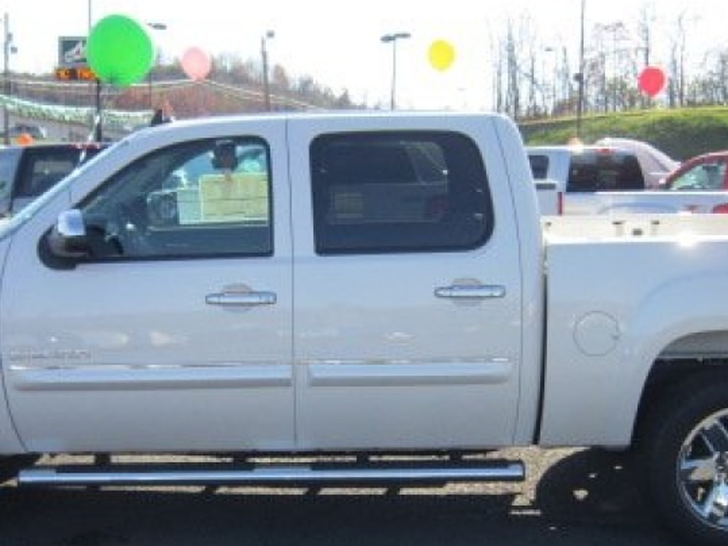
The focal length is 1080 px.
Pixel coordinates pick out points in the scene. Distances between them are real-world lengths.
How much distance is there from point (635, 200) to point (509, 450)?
7247mm

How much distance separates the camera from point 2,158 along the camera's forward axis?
13438 millimetres

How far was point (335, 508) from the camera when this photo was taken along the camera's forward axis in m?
5.69

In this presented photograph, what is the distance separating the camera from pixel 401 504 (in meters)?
5.77

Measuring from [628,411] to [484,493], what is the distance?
4.16ft

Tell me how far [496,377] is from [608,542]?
105 cm

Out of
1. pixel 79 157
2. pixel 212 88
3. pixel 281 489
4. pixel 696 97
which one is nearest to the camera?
pixel 281 489

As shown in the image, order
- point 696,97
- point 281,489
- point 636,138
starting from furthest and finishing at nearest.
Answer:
point 696,97
point 636,138
point 281,489

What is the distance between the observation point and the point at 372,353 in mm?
4859

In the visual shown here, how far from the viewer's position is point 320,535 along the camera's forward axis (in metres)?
5.27

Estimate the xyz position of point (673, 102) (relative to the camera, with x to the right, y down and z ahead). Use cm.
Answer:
(1653, -907, 5918)

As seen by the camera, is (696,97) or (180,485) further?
(696,97)

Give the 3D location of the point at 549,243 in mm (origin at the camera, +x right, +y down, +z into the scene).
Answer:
(838, -128, 4954)

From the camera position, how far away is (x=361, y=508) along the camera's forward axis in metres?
5.70

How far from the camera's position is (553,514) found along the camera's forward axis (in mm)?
5583

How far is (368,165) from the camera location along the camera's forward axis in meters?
5.06

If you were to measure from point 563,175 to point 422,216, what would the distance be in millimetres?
13477

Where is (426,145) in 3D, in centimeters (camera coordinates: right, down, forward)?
(29, -59, 510)

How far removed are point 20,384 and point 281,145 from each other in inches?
63.7

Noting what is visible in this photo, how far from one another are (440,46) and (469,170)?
17054 mm

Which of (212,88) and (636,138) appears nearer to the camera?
(212,88)

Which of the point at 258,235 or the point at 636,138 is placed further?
the point at 636,138

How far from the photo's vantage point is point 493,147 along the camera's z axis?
5.07 metres
